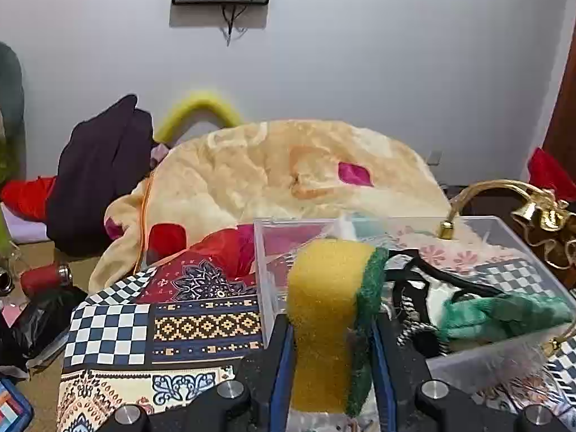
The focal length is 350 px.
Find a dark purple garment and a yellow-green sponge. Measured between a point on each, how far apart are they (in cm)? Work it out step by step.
Dark purple garment: at (104, 159), depth: about 65.2 cm
Yellow-green sponge: at (335, 281), depth: about 10.5 cm
Gap across the image: about 56.4 cm
Depth gap = 65.2 - 10.5 = 54.7 cm
Total distance = sqrt(gap across the image^2 + depth gap^2) = sqrt(56.4^2 + 54.7^2) = 78.6 cm
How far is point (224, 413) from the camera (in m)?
0.069
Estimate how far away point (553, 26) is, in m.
1.605
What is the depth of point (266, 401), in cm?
7.5
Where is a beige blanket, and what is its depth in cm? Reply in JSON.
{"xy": [229, 177], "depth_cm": 72.5}
